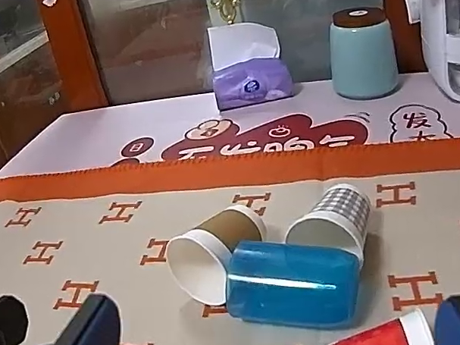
Operator: A tool is carried from the blue plastic cup at (x=276, y=283) straight over to the brown paper cup at (x=197, y=255). Does it head right or left in the picture?
Robot: left
Operator: A gripper sweeps horizontally across the image from the right edge to the left edge. Which does it pass first, the brown paper cup at (x=197, y=255) or the blue plastic cup at (x=276, y=283)?
Robot: the blue plastic cup
Operator: Would the purple tissue pack at (x=256, y=81) need a longer hook than the blue plastic cup at (x=276, y=283) to pull it in to the camera?
Robot: yes
